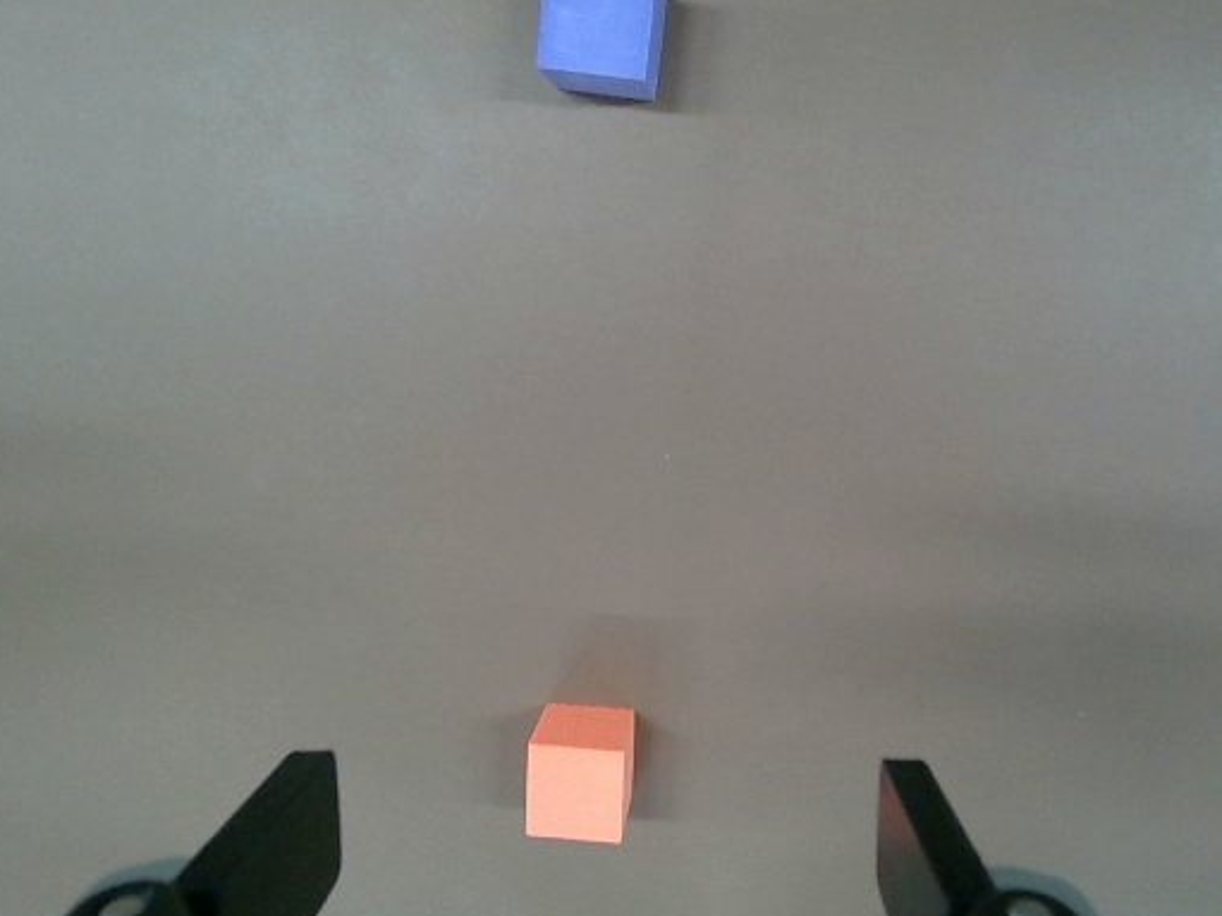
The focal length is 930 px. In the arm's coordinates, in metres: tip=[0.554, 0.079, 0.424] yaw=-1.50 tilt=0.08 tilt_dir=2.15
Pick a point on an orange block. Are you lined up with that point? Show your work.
Orange block: at (579, 768)
Going straight down, the gripper lands at: (700, 429)
Error right in the picture ~ -0.076 m
Error up in the picture ~ -0.205 m
Picture right, in the arm's axes = (cos(yaw), sin(yaw)) = (cos(-1.50), sin(-1.50)) = (0.071, -0.997)
Picture up, in the arm's axes = (-sin(yaw), cos(yaw)) = (0.997, 0.071)
Move = error right * picture right + error up * picture up = -0.076 * (0.071, -0.997) + (-0.205) * (0.997, 0.071) = (-0.210, 0.061) m
Target = tip + move = (0.554, 0.079) + (-0.210, 0.061) = (0.344, 0.140) m
Distance to move = sqrt((-0.210)**2 + 0.061**2) = 0.219 m
Lined up (within 0.02 m)? 0.219 >= 0.02, so no
